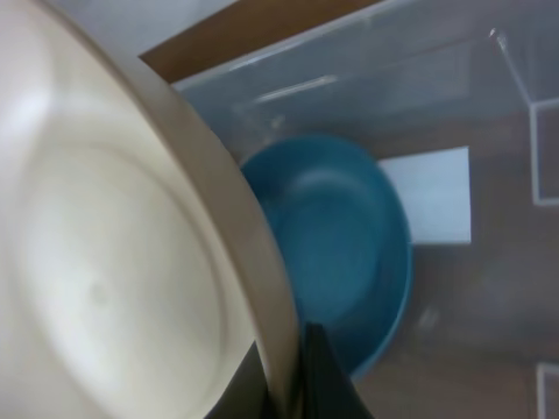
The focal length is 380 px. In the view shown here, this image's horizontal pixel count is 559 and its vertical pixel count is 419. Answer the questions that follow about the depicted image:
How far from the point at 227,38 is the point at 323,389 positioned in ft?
1.696

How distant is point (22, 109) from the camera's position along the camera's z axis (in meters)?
0.139

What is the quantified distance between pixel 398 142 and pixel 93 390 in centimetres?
27.2

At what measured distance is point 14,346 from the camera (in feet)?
0.540

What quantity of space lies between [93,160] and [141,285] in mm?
49

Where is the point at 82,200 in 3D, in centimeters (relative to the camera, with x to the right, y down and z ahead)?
(-7.4, -0.3, 14.2)

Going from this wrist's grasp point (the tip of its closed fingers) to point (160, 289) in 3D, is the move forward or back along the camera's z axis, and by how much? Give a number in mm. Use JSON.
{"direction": "forward", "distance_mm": 41}

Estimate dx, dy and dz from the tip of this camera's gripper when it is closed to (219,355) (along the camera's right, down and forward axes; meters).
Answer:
(-0.021, 0.016, 0.036)

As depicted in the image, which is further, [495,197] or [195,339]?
[495,197]

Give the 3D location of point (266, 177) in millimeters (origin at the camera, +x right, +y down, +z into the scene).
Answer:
(-12, -29, 342)

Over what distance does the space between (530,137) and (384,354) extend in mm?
190

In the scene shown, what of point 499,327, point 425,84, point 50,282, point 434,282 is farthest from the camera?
point 425,84

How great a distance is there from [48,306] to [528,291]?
27.4 centimetres

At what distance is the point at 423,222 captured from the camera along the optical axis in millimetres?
293

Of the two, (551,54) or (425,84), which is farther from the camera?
(425,84)

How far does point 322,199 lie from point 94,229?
21.9cm

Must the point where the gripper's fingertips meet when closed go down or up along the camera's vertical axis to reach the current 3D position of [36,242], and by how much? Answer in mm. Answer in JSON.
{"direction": "up", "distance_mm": 21}

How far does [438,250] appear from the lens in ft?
0.925

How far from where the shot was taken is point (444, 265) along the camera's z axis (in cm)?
27.8

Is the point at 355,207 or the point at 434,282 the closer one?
the point at 434,282

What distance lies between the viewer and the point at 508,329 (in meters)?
0.247

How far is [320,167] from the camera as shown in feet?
1.058

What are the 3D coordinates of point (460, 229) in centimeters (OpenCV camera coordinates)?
(13.3, 1.5, 27.5)

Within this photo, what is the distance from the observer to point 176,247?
0.130m

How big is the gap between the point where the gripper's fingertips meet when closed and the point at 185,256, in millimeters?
51

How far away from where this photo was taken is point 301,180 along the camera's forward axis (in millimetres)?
337

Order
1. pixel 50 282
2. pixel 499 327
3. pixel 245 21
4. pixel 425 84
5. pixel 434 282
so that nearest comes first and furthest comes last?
pixel 50 282, pixel 499 327, pixel 434 282, pixel 425 84, pixel 245 21
